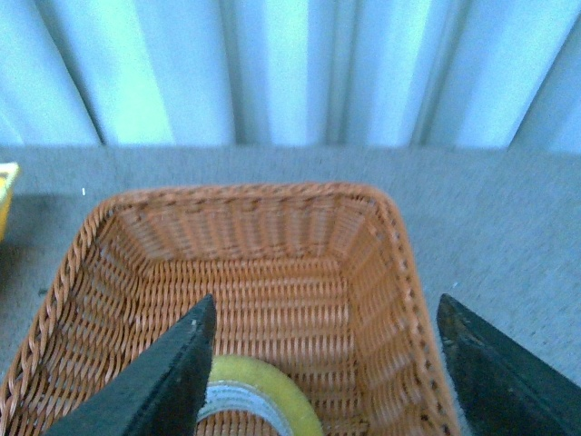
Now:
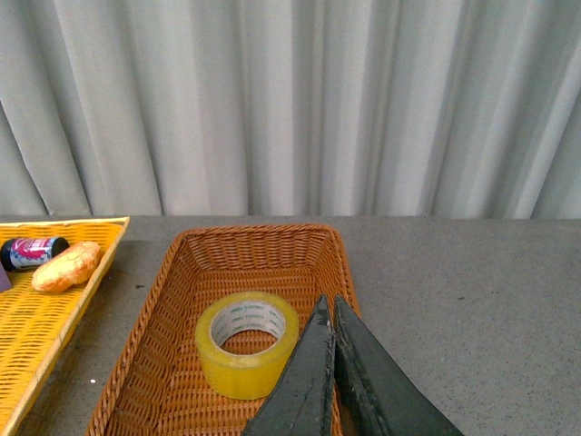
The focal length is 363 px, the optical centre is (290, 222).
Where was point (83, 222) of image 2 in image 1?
out of view
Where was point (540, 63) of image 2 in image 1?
out of view
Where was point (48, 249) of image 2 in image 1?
out of view
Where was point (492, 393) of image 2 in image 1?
out of view
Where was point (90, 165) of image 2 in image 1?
out of view
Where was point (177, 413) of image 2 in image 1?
out of view
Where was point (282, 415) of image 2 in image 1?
on the gripper
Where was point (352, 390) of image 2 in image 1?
on the gripper
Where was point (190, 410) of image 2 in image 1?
out of view
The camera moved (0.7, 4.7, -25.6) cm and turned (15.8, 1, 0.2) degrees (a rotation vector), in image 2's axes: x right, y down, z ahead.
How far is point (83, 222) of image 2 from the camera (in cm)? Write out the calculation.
Match in image 1: out of view, so can't triangulate
Depth ≈ 58.5 cm
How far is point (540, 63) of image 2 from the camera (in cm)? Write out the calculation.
Match in image 1: out of view, so can't triangulate
Depth ≈ 59.3 cm
